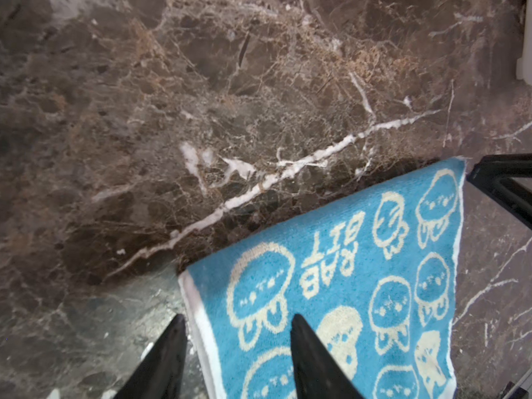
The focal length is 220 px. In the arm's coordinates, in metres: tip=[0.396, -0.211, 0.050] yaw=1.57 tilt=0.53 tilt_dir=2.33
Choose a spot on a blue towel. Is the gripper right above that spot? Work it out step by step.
Blue towel: pixel (355, 265)
Spot straight below the gripper: (218, 302)
Gap right in the picture ≈ 0.112 m
Gap up in the picture ≈ -0.004 m
Picture right, in the arm's axes = (cos(yaw), sin(yaw)) = (cos(1.57), sin(1.57)) = (0.001, 1.000)
Picture up, in the arm's axes = (-sin(yaw), cos(yaw)) = (-1.000, 0.001)
Move = gap right × picture right + gap up × picture up = 0.112 × (0.001, 1.000) + (-0.004) × (-1.000, 0.001) = (0.004, 0.112) m
Goal = tip + move = (0.396, -0.211) + (0.004, 0.112) = (0.400, -0.099) m
Distance to move = √(0.004² + 0.112²) = 0.112 m
Lined up (within 0.02 m)? 0.112 ≥ 0.02, so no
